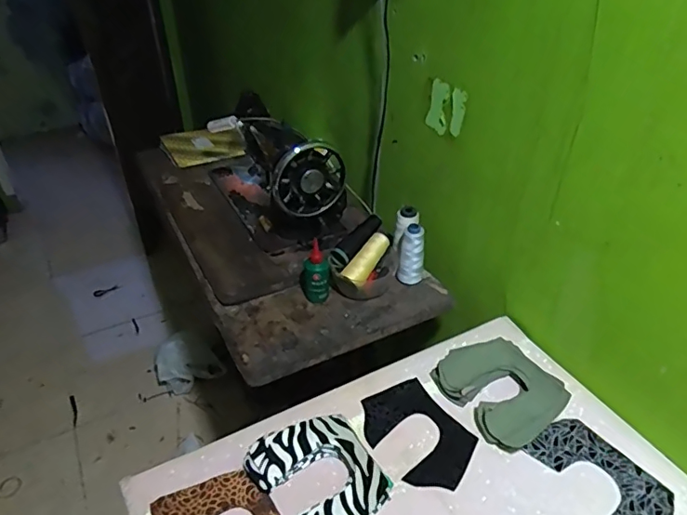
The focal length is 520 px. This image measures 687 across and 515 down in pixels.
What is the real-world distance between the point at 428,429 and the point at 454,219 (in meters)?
0.388

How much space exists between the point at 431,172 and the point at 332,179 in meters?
0.181

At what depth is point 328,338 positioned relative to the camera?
0.836 m

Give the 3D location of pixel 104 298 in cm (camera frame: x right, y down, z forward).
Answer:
(-89.9, 15.6, 196.9)

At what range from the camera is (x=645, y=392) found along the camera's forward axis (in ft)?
2.218

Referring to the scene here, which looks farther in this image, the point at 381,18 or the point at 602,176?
the point at 381,18

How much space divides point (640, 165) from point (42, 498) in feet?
5.175

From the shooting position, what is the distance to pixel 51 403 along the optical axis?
155.5 cm

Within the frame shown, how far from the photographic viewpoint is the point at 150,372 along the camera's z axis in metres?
1.637

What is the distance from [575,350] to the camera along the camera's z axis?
2.519 feet

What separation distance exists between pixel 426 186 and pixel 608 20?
436 millimetres

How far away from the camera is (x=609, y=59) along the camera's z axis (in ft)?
1.910

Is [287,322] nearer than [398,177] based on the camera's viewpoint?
Yes

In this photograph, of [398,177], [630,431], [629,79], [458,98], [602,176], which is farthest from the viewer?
[398,177]

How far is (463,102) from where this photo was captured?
0.820m

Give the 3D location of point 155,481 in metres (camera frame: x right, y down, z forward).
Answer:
(-0.227, 0.271, 0.627)

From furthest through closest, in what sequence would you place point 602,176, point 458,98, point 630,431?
point 458,98 > point 630,431 > point 602,176

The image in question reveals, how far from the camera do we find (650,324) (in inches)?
24.92

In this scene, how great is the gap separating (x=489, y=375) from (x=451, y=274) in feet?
0.855

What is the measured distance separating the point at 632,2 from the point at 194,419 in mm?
1483

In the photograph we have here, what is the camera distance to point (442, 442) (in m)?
0.679

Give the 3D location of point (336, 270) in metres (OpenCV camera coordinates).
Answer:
(-0.013, 0.023, 0.882)

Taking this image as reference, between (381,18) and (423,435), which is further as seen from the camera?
(381,18)
